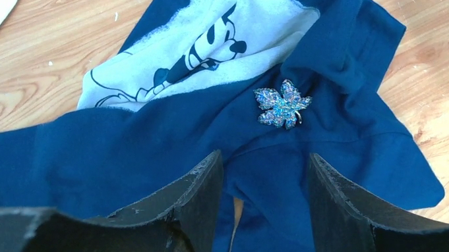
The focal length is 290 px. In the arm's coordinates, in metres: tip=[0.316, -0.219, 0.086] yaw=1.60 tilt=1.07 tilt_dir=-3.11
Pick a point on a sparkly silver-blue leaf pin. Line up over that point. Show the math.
Sparkly silver-blue leaf pin: at (286, 104)
Spot straight below the gripper: (264, 163)
Error right in the picture ≈ 0.014 m
Error up in the picture ≈ 0.041 m
Picture right, in the arm's axes = (cos(yaw), sin(yaw)) = (cos(1.60), sin(1.60)) = (-0.029, 1.000)
Picture up, in the arm's axes = (-sin(yaw), cos(yaw)) = (-1.000, -0.029)
Move = error right × picture right + error up × picture up = 0.014 × (-0.029, 1.000) + 0.041 × (-1.000, -0.029) = (-0.041, 0.013) m
Target = tip + move = (0.316, -0.219) + (-0.041, 0.013) = (0.275, -0.206) m
Distance to move = √((-0.041)² + 0.013²) = 0.043 m
Lined up before moving (within 0.02 m)? 0.043 ≥ 0.02, so no
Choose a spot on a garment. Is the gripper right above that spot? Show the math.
Garment: at (244, 27)
Spot straight below the gripper: (264, 163)
Error right in the picture ≈ -0.015 m
Error up in the picture ≈ 0.087 m
Picture right, in the arm's axes = (cos(yaw), sin(yaw)) = (cos(1.60), sin(1.60)) = (-0.029, 1.000)
Picture up, in the arm's axes = (-sin(yaw), cos(yaw)) = (-1.000, -0.029)
Move = error right × picture right + error up × picture up = -0.015 × (-0.029, 1.000) + 0.087 × (-1.000, -0.029) = (-0.087, -0.018) m
Target = tip + move = (0.316, -0.219) + (-0.087, -0.018) = (0.229, -0.237) m
Distance to move = √((-0.087)² + (-0.018)²) = 0.089 m
Lined up (within 0.02 m)? 0.089 ≥ 0.02, so no
